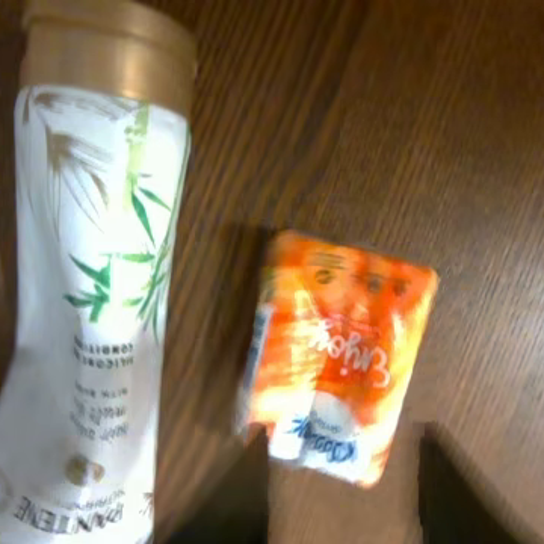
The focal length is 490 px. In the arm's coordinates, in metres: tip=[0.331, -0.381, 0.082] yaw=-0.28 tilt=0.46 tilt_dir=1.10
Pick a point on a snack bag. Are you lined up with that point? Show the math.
Snack bag: pixel (345, 296)
Where the gripper would land: (317, 383)
Offset right in the image ≈ 0.009 m
Offset up in the image ≈ 0.027 m
Image right, in the arm's axes = (cos(yaw), sin(yaw)) = (cos(-0.28), sin(-0.28)) = (0.961, -0.276)
Image up, in the arm's axes = (-sin(yaw), cos(yaw)) = (0.276, 0.961)
Move = offset right · image right + offset up · image up = 0.009 · (0.961, -0.276) + 0.027 · (0.276, 0.961) = (0.016, 0.023) m
Target = tip + move = (0.331, -0.381) + (0.016, 0.023) = (0.347, -0.358) m
Length of the move = √(0.016² + 0.023²) = 0.028 m
Lined up (within 0.02 m)? 0.028 ≥ 0.02, so no
